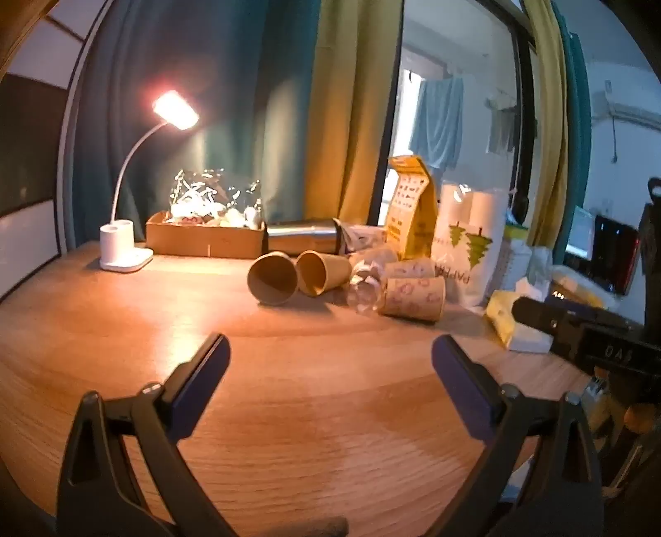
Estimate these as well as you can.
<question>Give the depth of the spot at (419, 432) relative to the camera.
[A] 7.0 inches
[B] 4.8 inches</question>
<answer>A</answer>
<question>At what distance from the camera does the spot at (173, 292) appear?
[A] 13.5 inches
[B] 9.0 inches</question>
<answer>A</answer>
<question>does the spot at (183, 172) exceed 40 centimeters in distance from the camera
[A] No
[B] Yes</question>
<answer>B</answer>
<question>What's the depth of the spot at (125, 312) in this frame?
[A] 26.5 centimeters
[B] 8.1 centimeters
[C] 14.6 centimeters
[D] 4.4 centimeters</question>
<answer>A</answer>
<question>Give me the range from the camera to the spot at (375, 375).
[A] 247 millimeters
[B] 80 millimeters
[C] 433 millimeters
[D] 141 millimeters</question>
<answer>A</answer>
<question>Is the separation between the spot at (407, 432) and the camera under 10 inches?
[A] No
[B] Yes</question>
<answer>B</answer>
